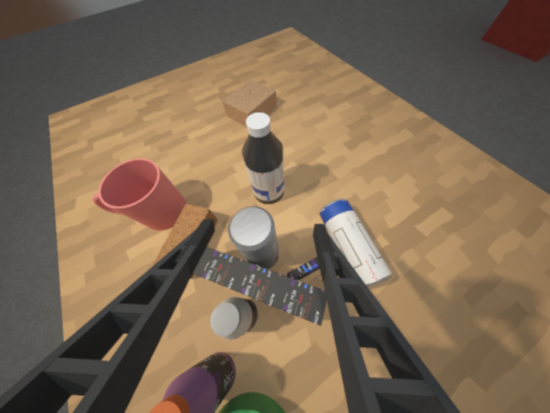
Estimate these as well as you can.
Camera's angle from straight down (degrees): 27
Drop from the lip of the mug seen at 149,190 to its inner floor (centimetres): 9.5
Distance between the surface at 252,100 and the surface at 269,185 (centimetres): 25.9
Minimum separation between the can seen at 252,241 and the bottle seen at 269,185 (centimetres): 7.0
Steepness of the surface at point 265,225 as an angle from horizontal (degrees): 0
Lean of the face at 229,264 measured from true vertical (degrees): 90
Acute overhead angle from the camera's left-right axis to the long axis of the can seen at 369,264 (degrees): 71
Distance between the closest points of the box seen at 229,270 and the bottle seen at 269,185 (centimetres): 12.3
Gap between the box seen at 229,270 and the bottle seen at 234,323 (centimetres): 0.5
